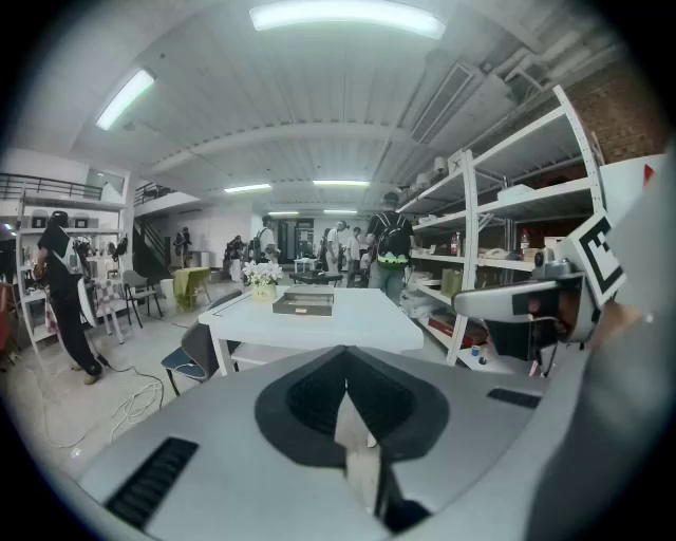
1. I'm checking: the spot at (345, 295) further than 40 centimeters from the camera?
yes
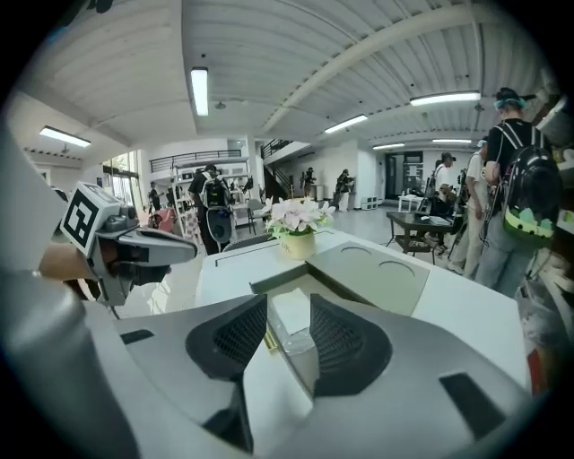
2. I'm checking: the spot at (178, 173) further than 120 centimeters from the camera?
yes
